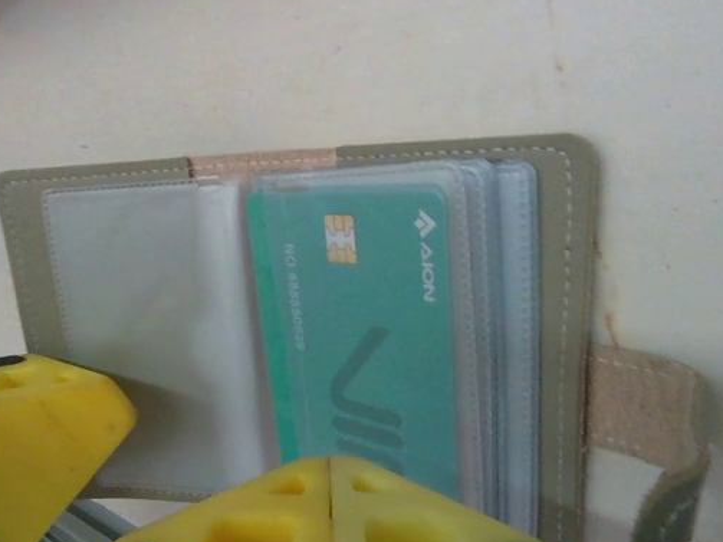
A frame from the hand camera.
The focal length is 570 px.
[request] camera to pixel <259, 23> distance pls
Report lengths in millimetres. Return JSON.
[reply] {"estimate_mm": 145}
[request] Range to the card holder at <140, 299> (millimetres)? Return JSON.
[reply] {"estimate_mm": 156}
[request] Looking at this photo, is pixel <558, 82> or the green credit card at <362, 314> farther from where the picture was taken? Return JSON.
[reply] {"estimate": "green credit card at <362, 314>"}
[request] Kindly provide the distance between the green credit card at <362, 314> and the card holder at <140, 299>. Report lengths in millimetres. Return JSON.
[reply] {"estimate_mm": 68}
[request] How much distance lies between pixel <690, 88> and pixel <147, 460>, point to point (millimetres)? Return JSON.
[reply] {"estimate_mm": 170}
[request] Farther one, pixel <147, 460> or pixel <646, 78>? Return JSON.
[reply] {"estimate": "pixel <147, 460>"}
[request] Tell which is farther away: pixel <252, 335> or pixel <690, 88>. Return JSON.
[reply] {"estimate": "pixel <252, 335>"}
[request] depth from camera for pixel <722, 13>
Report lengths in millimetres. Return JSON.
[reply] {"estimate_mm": 93}
